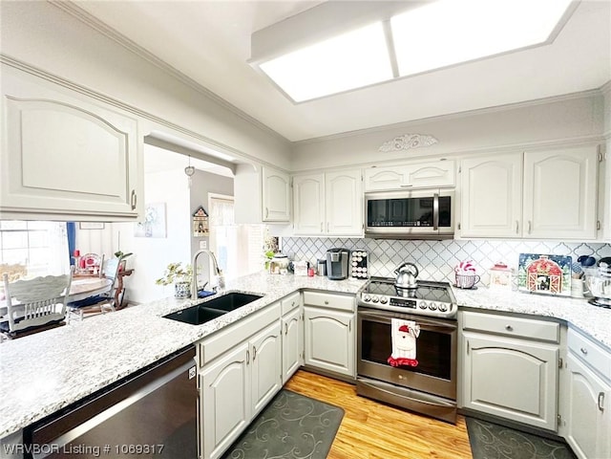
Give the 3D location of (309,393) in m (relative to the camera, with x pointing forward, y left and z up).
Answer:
(2.24, -0.04, -1.46)

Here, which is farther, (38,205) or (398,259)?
(398,259)

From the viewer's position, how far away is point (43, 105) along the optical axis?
1.04m

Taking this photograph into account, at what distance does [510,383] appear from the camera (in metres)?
1.82

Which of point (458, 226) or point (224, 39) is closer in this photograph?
point (224, 39)

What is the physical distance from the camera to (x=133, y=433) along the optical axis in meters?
1.08

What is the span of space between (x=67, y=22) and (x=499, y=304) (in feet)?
9.82

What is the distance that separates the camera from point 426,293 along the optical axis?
2234mm

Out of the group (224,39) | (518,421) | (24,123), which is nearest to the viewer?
(24,123)

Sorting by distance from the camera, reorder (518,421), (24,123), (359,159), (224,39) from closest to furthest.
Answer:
(24,123) → (224,39) → (518,421) → (359,159)

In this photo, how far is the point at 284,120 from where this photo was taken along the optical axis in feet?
7.81

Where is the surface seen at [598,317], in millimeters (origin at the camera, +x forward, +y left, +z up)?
(1587, -1855, -560)

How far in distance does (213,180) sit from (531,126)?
408cm

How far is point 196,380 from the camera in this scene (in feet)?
4.47

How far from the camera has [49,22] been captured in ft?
3.46

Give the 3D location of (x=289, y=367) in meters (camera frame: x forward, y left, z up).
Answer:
(2.33, 0.15, -1.29)

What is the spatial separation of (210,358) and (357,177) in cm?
208

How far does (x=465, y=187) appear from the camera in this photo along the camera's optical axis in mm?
2230

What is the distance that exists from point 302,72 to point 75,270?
5022 mm

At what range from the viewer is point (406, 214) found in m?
2.34

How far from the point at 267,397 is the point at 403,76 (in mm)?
2438

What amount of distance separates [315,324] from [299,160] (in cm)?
184

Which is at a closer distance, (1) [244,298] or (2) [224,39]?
(2) [224,39]
